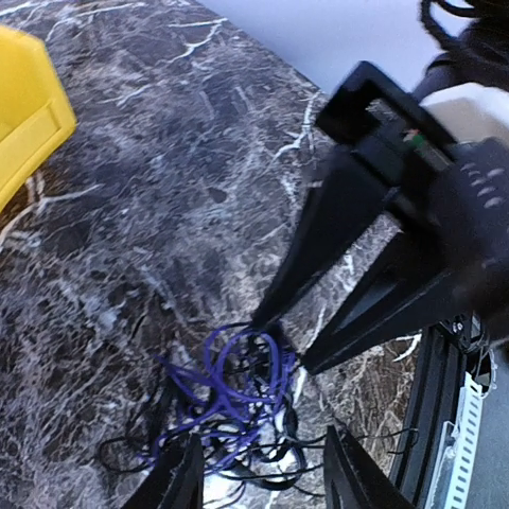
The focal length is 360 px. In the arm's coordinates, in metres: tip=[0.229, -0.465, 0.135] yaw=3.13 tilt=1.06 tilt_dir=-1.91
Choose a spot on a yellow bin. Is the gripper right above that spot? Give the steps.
Yellow bin: pixel (0, 113)
Spot straight below the gripper: (158, 449)
Offset right in the picture ≈ -0.159 m
Offset up in the picture ≈ 0.195 m
Picture right, in the arm's axes = (cos(yaw), sin(yaw)) = (cos(3.13), sin(3.13)) = (-1.000, 0.012)
Picture up, in the arm's axes = (-sin(yaw), cos(yaw)) = (-0.012, -1.000)
Move = offset right * picture right + offset up * picture up = -0.159 * (-1.000, 0.012) + 0.195 * (-0.012, -1.000) = (0.157, -0.197) m
Target = tip + move = (0.229, -0.465) + (0.157, -0.197) = (0.386, -0.662) m
Distance to move = sqrt(0.157^2 + (-0.197)^2) = 0.252 m
Lined up (within 0.02 m)? 0.252 >= 0.02, so no
